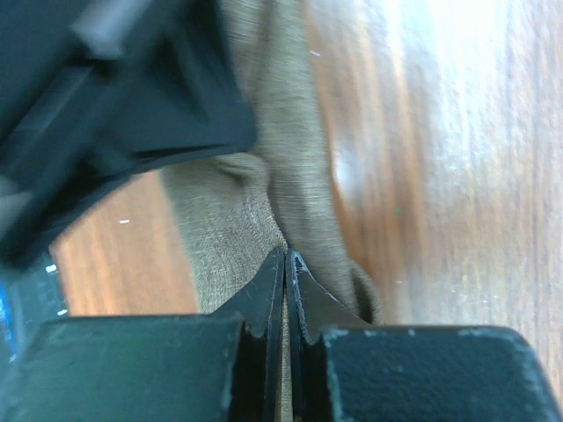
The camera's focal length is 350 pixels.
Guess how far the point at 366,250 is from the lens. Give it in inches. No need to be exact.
approx. 7 inches
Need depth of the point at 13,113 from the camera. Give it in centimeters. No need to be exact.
approx. 6 centimeters
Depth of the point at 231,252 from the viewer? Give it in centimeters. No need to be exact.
approx. 17 centimeters
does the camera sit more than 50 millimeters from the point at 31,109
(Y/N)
Y
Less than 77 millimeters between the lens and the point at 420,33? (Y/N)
N
